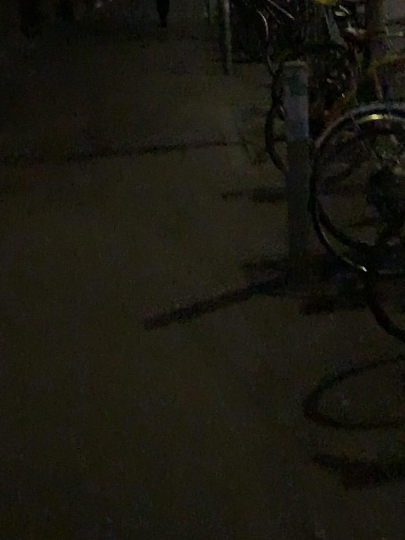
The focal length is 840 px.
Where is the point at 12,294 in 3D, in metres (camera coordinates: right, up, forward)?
(-0.81, -0.10, 3.61)

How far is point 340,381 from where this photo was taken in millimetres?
2848

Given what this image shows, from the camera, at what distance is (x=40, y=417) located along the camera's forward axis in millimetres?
2699

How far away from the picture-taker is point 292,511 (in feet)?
7.28

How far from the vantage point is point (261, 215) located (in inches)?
179

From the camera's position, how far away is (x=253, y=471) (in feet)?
7.82

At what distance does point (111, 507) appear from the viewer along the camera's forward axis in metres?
2.27

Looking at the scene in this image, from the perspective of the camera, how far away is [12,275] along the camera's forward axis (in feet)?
12.5

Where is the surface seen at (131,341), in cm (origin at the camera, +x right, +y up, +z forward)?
(-27, -27, 318)

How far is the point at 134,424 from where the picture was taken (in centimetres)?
264

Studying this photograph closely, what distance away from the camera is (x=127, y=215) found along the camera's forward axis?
4577 mm
